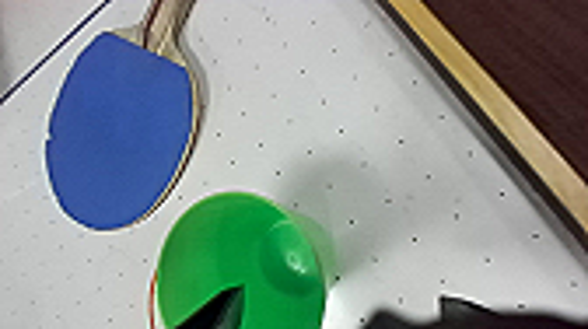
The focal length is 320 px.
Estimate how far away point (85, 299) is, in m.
0.233
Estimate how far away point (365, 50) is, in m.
0.174
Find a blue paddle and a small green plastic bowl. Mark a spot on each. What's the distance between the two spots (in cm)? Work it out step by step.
Blue paddle: at (124, 117), depth ≈ 22.3 cm
Small green plastic bowl: at (278, 250), depth ≈ 17.5 cm
Gap across the image ≈ 13.7 cm
Depth gap = 22.3 - 17.5 = 4.8 cm
Straight-line distance = √(gap across the image² + depth gap²) = √(13.7² + 4.8²) = 14.5 cm
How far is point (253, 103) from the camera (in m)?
0.197
